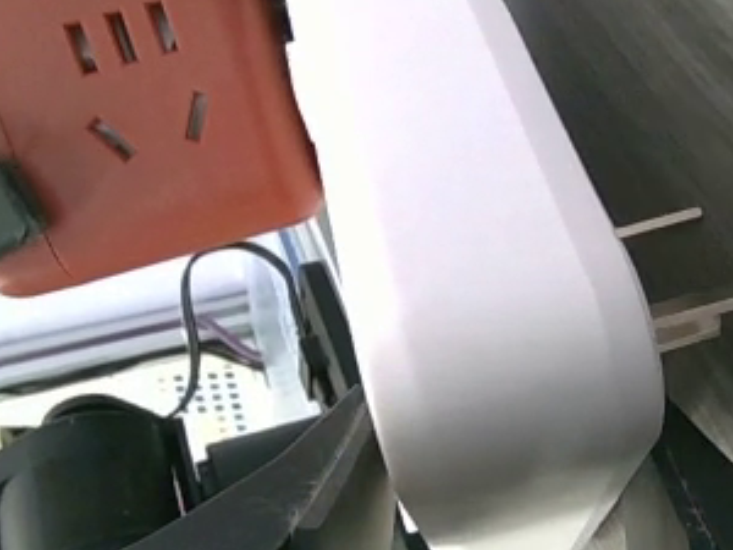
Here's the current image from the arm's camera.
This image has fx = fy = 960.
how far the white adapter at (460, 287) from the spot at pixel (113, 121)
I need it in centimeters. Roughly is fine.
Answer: 8
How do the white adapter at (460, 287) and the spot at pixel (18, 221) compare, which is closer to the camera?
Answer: white adapter at (460, 287)
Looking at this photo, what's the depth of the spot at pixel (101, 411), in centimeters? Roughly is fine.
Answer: 38
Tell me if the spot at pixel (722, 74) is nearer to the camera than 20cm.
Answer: yes
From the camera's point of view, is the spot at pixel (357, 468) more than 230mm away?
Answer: no
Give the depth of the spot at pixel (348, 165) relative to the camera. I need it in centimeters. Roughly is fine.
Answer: 12
